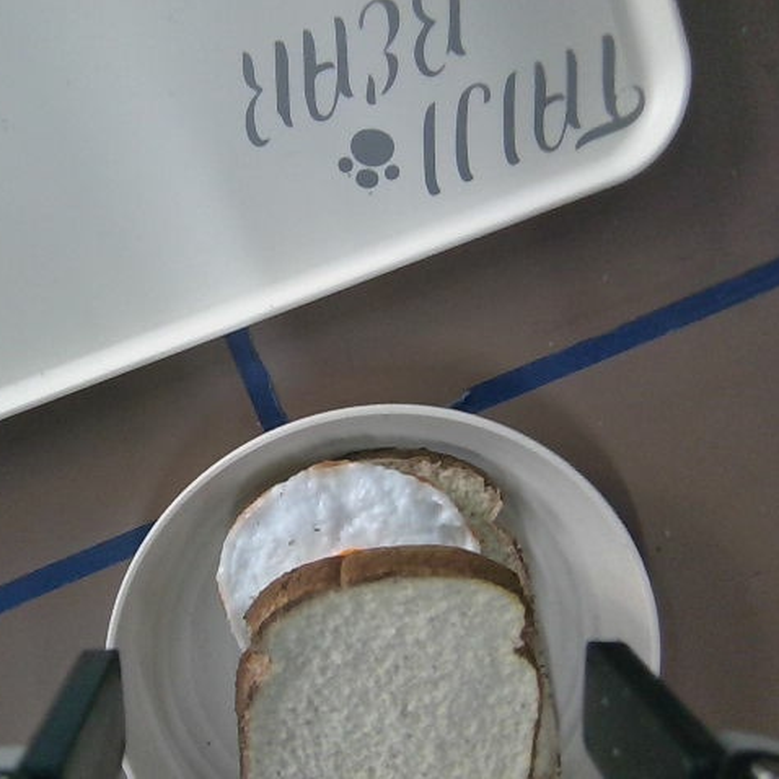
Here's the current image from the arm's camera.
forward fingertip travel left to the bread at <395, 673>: 8.3 cm.
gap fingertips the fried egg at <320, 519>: 10.0 cm.
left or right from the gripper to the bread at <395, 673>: Right.
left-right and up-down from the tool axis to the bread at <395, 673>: 2.2 cm to the right; 4.5 cm down.
